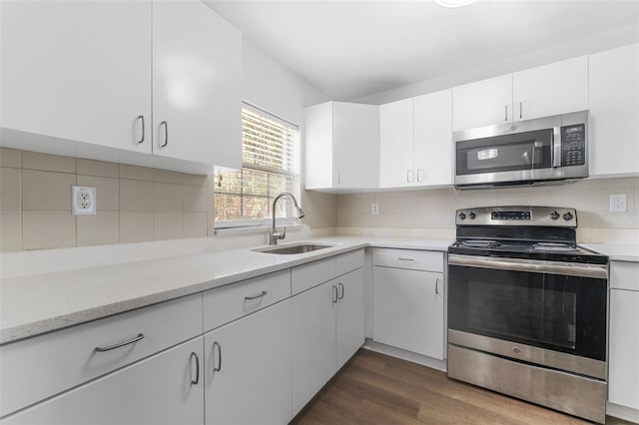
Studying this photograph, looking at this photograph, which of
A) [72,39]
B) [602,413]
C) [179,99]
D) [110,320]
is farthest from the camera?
[602,413]

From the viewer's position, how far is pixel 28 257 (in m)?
1.06

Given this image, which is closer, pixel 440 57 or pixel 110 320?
pixel 110 320

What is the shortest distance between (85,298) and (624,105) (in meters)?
2.77

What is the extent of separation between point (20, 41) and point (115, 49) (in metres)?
0.26

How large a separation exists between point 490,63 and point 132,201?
2.80 metres

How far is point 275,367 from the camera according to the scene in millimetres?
1292

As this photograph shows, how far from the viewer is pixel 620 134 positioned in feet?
5.49

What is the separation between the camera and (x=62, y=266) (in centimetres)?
114

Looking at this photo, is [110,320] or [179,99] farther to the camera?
[179,99]

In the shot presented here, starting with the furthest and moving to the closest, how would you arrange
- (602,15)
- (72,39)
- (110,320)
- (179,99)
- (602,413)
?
(602,15)
(602,413)
(179,99)
(72,39)
(110,320)

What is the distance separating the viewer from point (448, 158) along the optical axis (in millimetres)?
2174

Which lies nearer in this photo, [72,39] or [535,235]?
[72,39]

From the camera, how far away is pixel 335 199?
10.1ft

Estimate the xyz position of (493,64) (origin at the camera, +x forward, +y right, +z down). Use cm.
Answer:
(231, 145, -123)

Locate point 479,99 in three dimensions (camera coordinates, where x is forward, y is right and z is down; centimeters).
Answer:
(204, 118, -83)

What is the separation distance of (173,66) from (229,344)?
119cm

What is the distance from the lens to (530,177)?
183cm

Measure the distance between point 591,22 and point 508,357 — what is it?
2.23 metres

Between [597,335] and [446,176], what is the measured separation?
127 cm

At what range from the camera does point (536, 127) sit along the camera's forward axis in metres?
1.81

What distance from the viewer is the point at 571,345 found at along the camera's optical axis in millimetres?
1535

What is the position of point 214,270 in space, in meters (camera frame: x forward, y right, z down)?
(1.16, -0.44, 0.24)
